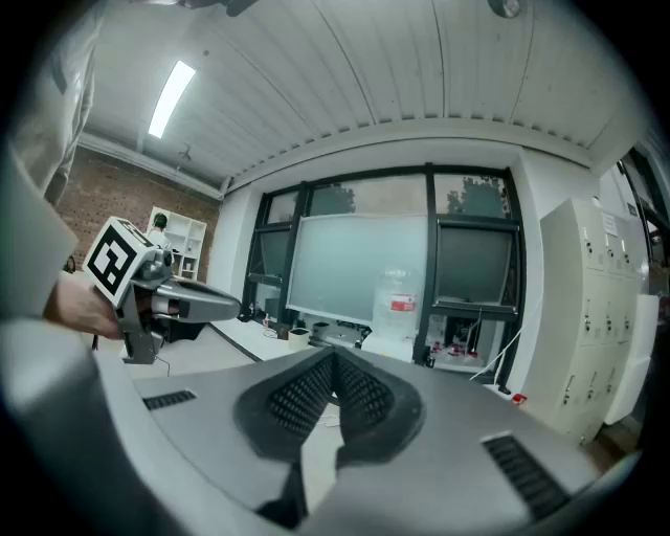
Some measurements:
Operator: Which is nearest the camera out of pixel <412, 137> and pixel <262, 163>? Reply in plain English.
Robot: Pixel <412, 137> is in front.
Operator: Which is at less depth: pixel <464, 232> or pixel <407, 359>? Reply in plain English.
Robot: Pixel <407, 359>.
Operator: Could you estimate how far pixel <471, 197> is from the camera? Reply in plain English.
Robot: The camera is 1.27 metres from pixel <471, 197>.
